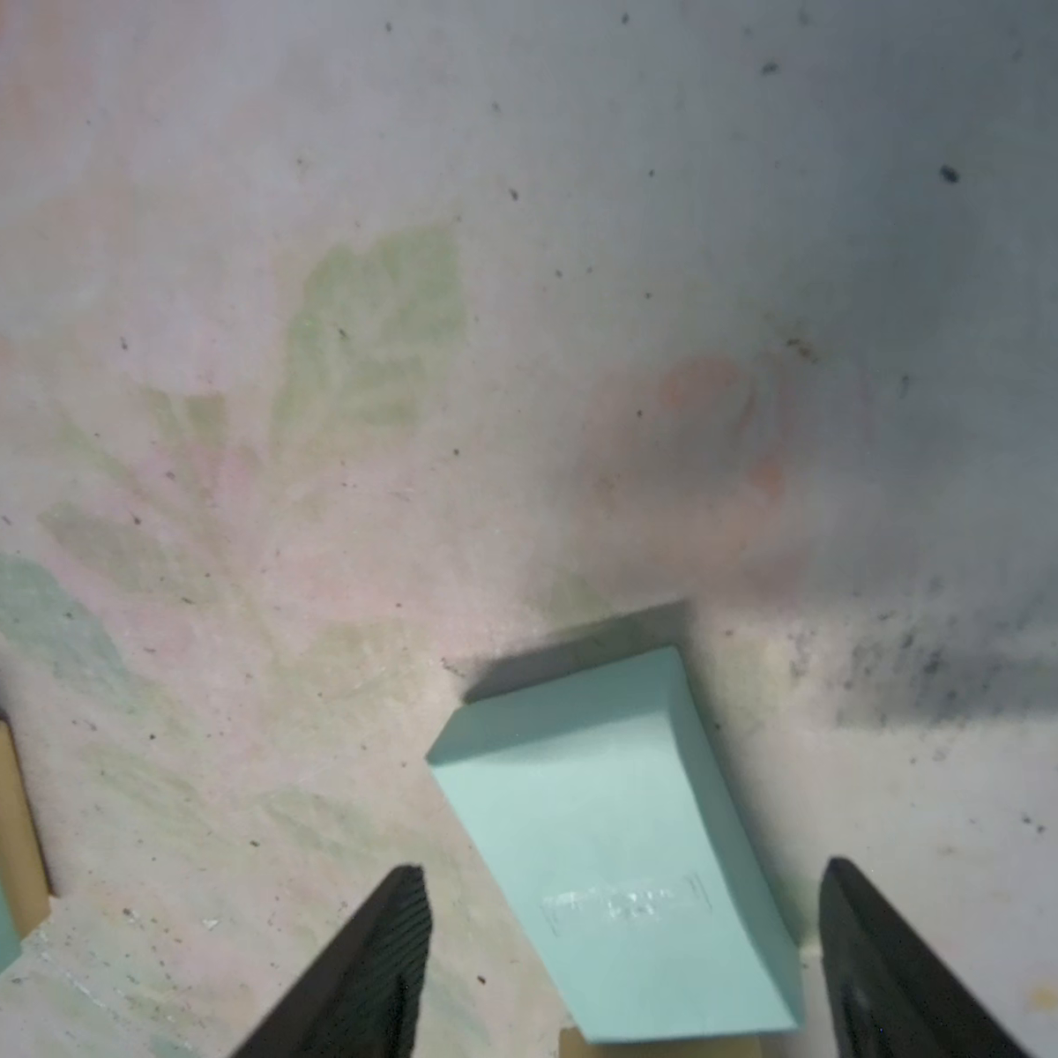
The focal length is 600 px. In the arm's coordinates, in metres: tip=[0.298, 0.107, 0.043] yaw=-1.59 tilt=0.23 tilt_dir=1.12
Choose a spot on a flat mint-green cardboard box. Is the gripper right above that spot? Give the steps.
Flat mint-green cardboard box: at (577, 778)
Where the gripper would land: (628, 810)
Gap right in the image ≈ -0.010 m
Gap up in the image ≈ 0.006 m
Image right, in the arm's axes = (cos(yaw), sin(yaw)) = (cos(-1.59), sin(-1.59)) = (-0.019, -1.000)
Image up, in the arm's axes = (-sin(yaw), cos(yaw)) = (1.000, -0.019)
Move = gap right × image right + gap up × image up = -0.010 × (-0.019, -1.000) + 0.006 × (1.000, -0.019) = (0.006, 0.010) m
Target = tip + move = (0.298, 0.107) + (0.006, 0.010) = (0.304, 0.117) m
Length of the move = √(0.006² + 0.010²) = 0.012 m
Lined up (within 0.02 m)? 0.012 < 0.02, so yes
